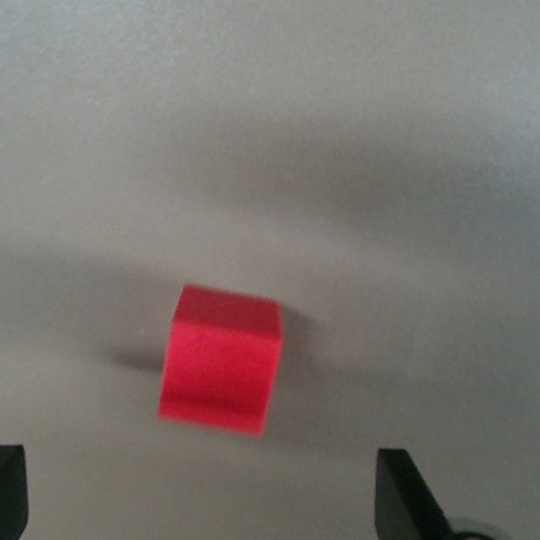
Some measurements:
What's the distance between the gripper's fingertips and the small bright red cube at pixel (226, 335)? 1.7 inches
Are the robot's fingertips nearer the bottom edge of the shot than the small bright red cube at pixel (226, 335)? yes
